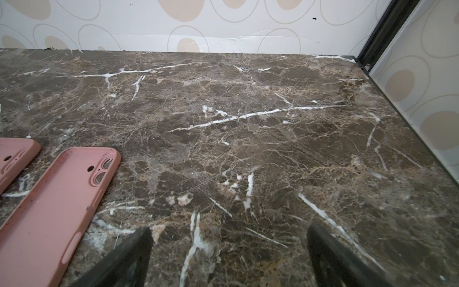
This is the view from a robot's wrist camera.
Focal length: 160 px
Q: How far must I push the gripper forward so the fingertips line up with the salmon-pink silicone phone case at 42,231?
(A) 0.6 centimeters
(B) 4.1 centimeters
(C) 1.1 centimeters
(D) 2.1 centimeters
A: B
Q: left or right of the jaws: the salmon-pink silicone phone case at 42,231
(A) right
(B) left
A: B
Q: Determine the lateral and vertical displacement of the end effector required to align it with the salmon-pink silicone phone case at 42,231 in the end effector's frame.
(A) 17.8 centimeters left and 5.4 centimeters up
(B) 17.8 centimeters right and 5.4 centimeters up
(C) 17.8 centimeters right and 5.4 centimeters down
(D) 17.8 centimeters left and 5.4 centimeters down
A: D
